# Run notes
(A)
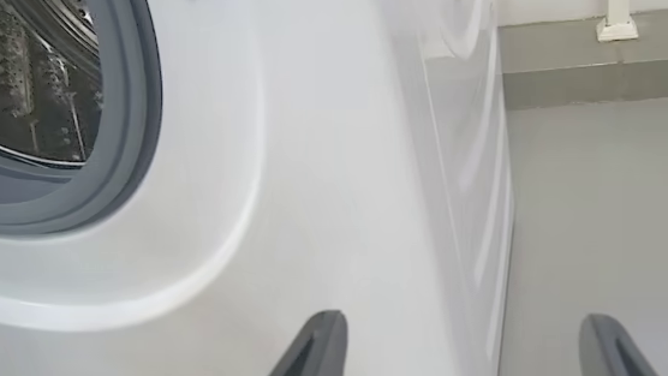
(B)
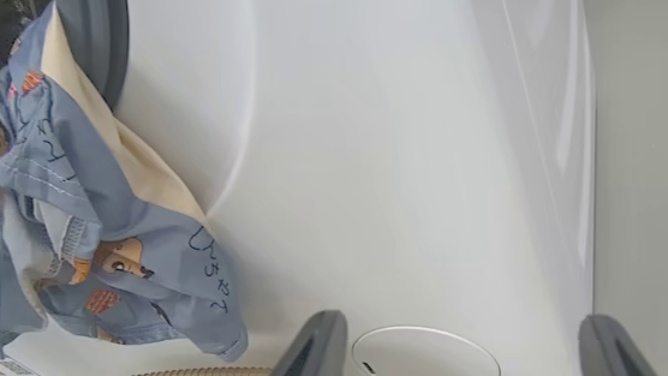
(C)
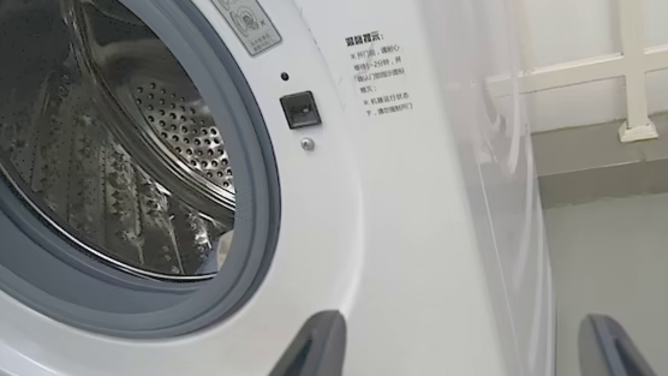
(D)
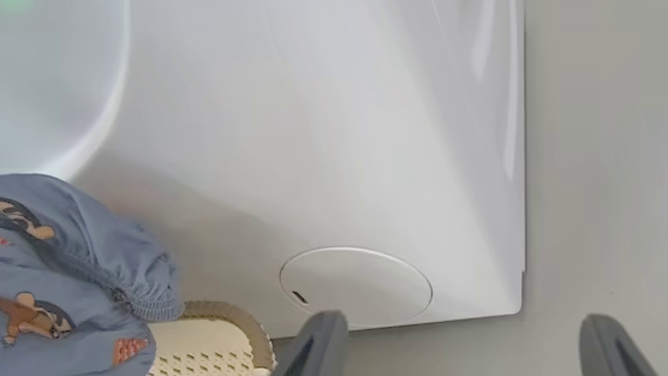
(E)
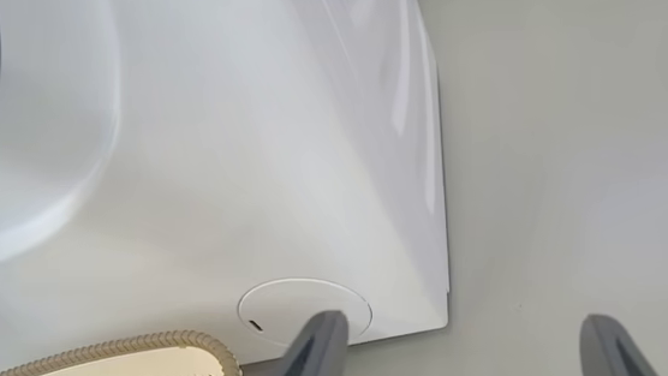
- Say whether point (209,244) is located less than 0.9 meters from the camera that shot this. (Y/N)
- Y
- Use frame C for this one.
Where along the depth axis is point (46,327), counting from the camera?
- Around 0.564 meters.
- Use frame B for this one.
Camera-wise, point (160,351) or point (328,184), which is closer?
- Point (328,184) is closer.
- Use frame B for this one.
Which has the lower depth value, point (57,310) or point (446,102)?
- Point (446,102) is closest.
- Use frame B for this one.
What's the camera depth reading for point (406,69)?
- About 0.235 meters from the camera.
